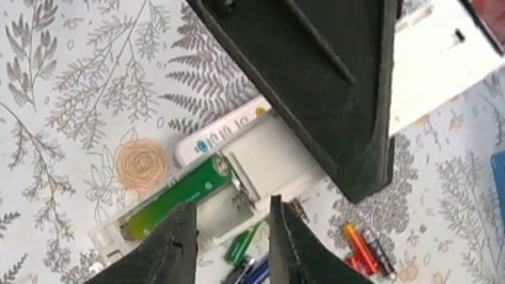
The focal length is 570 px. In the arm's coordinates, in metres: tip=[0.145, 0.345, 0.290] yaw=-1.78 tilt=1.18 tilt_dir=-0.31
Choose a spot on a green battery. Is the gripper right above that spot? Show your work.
Green battery: pixel (203, 181)
Spot straight below the gripper: (199, 236)
Offset right in the picture ≈ -0.001 m
Offset up in the picture ≈ 0.017 m
Picture right, in the arm's axes = (cos(yaw), sin(yaw)) = (cos(-1.78), sin(-1.78)) = (-0.208, -0.978)
Picture up, in the arm's axes = (-sin(yaw), cos(yaw)) = (0.978, -0.208)
Move = offset right × picture right + offset up × picture up = -0.001 × (-0.208, -0.978) + 0.017 × (0.978, -0.208) = (0.017, -0.003) m
Goal = tip + move = (0.145, 0.345) + (0.017, -0.003) = (0.162, 0.342) m
Distance to move = √(0.017² + (-0.003)²) = 0.017 m
Lined up (within 0.02 m)? 0.017 < 0.02, so yes
